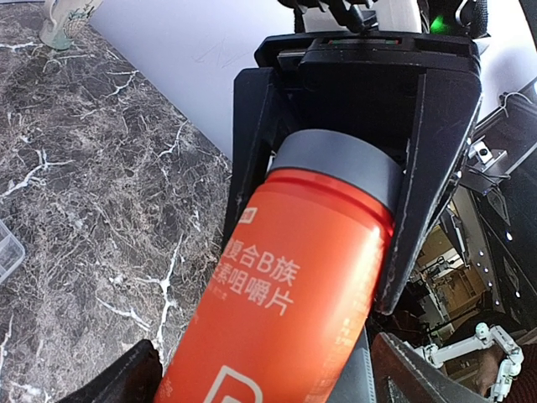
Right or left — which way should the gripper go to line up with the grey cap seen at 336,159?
right
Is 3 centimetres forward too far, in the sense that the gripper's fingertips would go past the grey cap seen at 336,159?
yes
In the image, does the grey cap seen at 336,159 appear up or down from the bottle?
up
